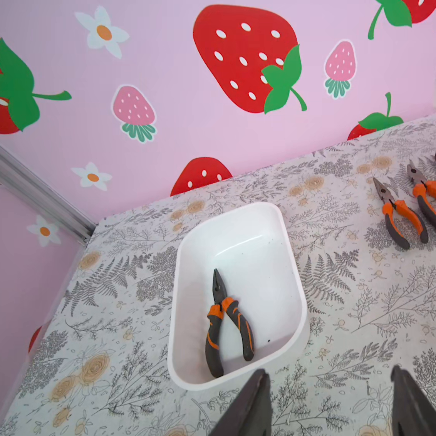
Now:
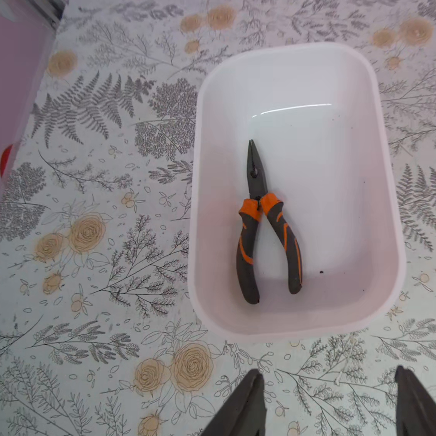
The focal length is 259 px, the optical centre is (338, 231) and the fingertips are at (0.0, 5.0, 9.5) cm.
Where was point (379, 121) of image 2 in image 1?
[285, 236]
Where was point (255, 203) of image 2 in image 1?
[218, 306]
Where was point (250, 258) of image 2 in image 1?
[216, 345]
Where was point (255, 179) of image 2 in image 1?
[218, 291]
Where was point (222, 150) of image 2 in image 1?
[196, 281]
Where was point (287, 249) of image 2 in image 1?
[240, 329]
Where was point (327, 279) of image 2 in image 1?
[272, 344]
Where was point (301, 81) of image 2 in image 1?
[243, 227]
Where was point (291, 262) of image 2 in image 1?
[244, 336]
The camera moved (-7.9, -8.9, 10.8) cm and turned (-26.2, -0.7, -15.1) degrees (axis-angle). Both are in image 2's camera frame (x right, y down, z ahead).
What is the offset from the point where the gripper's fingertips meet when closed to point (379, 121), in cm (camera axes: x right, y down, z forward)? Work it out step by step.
Same point in image 1: (285, 236)
Lens distortion: small
Without the rotation = (285, 236) rotated by (26.2, 0.7, 15.1) degrees = (300, 95)
Parallax in x = 300 − 379 = -79 px
Pixels from centre = 300 − 338 = -38 px
Depth = (focal length × move right − pixels from centre × move ahead) ÷ parallax = (259 × (-7.9) − (-38) × 10.8) ÷ (-79) = (-2046.1 − (-410.4)) ÷ (-79) = -1635.7 ÷ (-79) = 20.7 cm
Right of the camera ≈ 3.3 cm
Down from the camera ≈ -8.3 cm
From the fingertips = (right, down, depth) − fingertips = (3.3, -8.3, 20.7) − (0.0, 5.0, 9.5) = (3.3, -13.3, 11.2) cm
If I closed now, would that point be between the fingertips? no
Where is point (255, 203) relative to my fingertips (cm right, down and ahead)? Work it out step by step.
Same point in image 1: (218, 306)
Lens distortion: small, but non-square pixels can throw off triangulation
Estimated depth ≈ 24.9 cm
Right of the camera ≈ -7.9 cm
Down from the camera ≈ -2.5 cm
From the fingertips = (right, down, depth) − fingertips = (-7.9, -2.5, 24.9) − (0.0, 5.0, 9.5) = (-7.9, -7.5, 15.4) cm
If I closed now, would that point be between the fingertips? no
